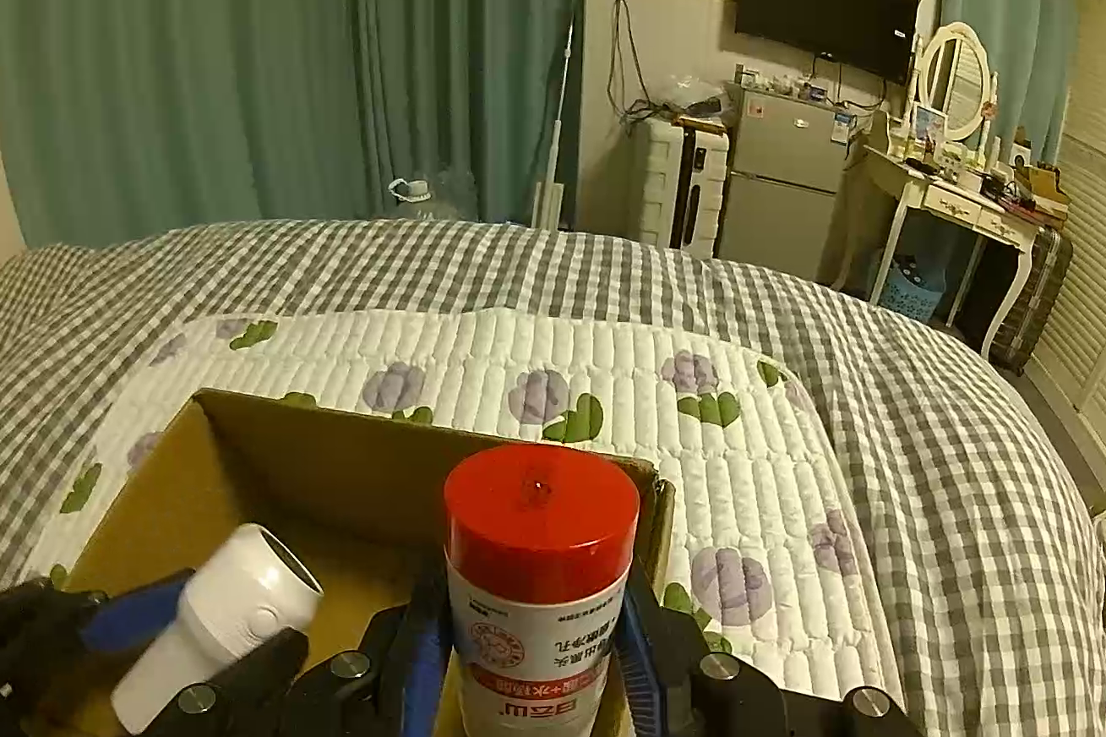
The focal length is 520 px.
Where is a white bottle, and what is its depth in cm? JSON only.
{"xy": [534, 607], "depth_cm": 8.3}
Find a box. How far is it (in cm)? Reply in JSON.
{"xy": [314, 446], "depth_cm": 21.5}
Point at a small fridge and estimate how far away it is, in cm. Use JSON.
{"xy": [779, 167], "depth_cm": 142.3}
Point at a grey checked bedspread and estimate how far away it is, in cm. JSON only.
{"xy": [914, 412], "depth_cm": 31.7}
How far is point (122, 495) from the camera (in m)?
0.174
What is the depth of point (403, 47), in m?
1.649
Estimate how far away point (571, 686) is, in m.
0.095
